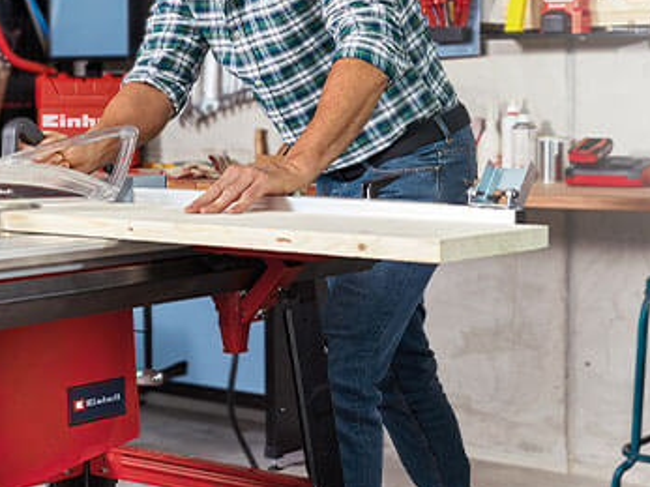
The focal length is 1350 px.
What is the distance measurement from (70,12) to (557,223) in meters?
1.84

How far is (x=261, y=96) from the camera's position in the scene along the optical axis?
2476mm

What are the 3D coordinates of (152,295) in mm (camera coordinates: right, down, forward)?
(-236, 70, 1851)

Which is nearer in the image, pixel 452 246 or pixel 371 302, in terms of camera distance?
pixel 452 246

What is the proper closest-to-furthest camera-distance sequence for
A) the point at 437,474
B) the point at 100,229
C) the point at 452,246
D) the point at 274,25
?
the point at 452,246 → the point at 100,229 → the point at 274,25 → the point at 437,474

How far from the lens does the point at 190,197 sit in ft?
7.34

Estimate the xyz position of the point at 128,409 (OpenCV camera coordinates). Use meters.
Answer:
(-0.29, 0.25, 2.03)

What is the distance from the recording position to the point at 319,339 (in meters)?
2.12

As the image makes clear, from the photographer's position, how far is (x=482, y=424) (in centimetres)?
413

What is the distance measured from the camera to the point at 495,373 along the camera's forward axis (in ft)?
13.5

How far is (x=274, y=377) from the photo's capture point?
338cm

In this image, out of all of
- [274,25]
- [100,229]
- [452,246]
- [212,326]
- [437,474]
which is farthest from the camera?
[212,326]

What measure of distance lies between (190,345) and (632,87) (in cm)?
175

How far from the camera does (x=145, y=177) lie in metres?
2.77

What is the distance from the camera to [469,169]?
250 cm

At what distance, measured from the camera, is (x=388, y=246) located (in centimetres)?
154

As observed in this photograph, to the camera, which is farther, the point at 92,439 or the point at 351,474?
the point at 351,474

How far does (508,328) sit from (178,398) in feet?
4.45

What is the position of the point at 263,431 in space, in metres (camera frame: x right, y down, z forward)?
(-0.20, 0.61, 4.41)

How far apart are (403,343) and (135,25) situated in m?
2.16

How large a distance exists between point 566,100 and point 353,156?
64.1 inches

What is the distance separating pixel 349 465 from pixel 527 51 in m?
1.94
